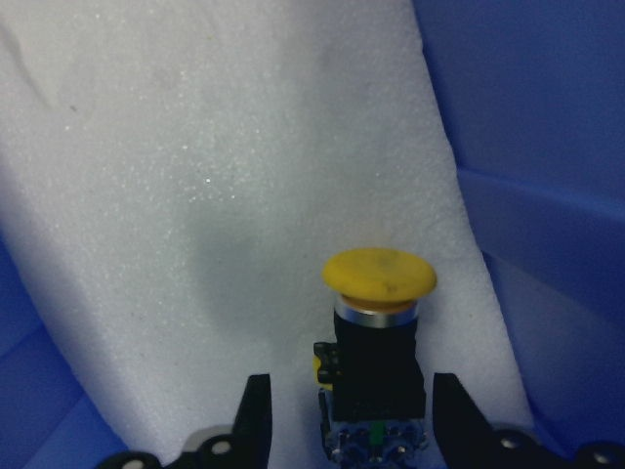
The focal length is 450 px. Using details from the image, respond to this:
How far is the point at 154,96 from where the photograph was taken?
16.0 centimetres

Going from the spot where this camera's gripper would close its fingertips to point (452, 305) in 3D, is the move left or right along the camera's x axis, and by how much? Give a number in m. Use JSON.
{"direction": "right", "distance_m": 0.042}

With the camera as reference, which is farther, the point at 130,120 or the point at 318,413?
the point at 318,413

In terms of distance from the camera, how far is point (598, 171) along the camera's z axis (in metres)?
0.093

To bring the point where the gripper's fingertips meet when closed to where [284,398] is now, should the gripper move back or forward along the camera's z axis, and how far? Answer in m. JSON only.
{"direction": "forward", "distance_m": 0.025}

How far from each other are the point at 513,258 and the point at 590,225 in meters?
0.049

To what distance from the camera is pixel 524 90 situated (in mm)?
109

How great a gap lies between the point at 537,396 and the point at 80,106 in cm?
20.4

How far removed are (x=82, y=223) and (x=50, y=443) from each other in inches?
3.10

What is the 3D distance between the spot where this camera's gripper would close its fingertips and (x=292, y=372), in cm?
3.2

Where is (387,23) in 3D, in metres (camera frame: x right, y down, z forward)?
(0.025, -0.074, 0.157)

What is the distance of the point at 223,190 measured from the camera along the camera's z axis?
16.7cm

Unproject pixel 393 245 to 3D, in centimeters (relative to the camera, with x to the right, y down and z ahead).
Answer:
(3.0, 0.4, 17.4)

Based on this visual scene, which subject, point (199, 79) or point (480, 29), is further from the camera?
point (199, 79)

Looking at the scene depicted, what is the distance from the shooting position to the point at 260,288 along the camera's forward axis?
0.574 feet

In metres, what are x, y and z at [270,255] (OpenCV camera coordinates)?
(-0.017, 0.007, 0.173)

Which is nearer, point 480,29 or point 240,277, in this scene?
point 480,29

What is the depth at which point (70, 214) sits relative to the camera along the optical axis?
16.7cm

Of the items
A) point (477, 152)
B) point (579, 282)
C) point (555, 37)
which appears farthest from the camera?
point (477, 152)

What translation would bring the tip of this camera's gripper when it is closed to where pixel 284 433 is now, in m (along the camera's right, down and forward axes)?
(-0.025, 0.025, 0.028)

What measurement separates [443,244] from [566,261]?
0.062 metres

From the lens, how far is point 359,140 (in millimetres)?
165

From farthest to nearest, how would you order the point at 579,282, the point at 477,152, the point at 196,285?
the point at 196,285 > the point at 477,152 > the point at 579,282

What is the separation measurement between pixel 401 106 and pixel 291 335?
0.097 m

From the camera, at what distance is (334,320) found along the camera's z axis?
162 mm

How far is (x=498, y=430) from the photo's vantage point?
0.114 meters

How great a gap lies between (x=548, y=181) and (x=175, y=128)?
12.2cm
